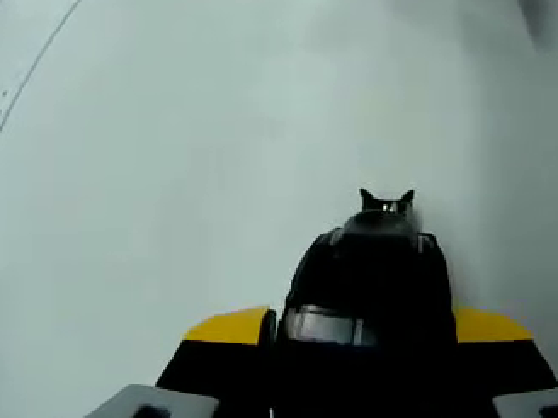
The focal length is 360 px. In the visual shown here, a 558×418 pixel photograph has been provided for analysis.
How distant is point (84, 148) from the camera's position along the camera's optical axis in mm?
257

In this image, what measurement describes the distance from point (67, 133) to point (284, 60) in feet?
0.66

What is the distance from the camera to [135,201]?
0.726ft

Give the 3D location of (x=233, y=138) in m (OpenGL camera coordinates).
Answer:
(-0.028, 0.041, -0.215)

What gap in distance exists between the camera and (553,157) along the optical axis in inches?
5.97

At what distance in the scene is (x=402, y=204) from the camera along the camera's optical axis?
165 mm

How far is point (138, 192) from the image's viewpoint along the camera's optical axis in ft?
0.73

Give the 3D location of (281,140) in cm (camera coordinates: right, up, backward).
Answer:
(0.1, 3.9, -20.4)

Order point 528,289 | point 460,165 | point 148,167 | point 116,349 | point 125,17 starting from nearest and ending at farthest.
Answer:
point 528,289
point 460,165
point 116,349
point 148,167
point 125,17

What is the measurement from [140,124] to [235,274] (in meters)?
0.13

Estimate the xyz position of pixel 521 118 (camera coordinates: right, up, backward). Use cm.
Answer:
(13.5, 4.8, -16.5)

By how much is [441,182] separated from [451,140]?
0.03 meters

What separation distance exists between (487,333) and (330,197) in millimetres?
113

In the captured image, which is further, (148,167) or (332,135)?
(148,167)

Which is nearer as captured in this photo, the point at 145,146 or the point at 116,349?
the point at 116,349

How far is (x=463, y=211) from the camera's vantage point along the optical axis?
0.527ft

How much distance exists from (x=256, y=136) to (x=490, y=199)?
0.445 ft

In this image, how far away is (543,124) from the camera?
0.521ft

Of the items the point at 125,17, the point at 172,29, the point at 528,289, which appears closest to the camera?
the point at 528,289

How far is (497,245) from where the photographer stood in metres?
0.15

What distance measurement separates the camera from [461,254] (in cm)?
15.5

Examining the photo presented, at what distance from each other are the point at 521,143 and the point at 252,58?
0.599ft

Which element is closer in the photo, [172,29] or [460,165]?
[460,165]
